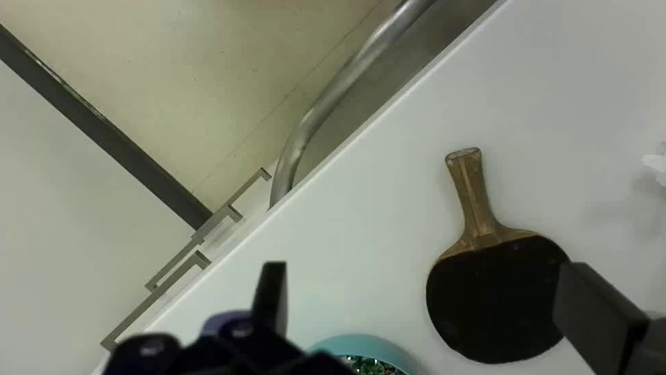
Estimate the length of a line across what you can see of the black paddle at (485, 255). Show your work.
True span ~ 11.5 cm
Endpoints: (444, 252), (563, 262)
Apparent span = sqrt((563 - 444)**2 + (262 - 252)**2) = 119 px
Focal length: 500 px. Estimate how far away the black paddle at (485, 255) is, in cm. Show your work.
Distance = focal length * true span / apparent span = 500 * 11.5 / 119 = 48.3 cm
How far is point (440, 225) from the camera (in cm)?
49.7
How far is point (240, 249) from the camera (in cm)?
53.4
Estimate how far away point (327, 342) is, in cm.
54.4
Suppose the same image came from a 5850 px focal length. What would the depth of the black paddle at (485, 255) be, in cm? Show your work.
Distance = focal length * true span / apparent span = 5850 * 11.5 / 119 = 565.3 cm
